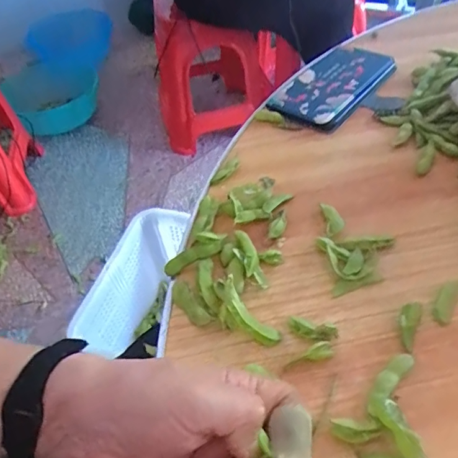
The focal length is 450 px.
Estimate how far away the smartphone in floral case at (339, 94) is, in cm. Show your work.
Edges: (266, 106), (394, 60)
Real size ≈ 15.7 cm
Size in the image = √((394 - 266)² + (106 - 60)²) = 136 px
Depth = focal length × real size / size in the image = 450 × 15.7 / 136 = 51.9 cm
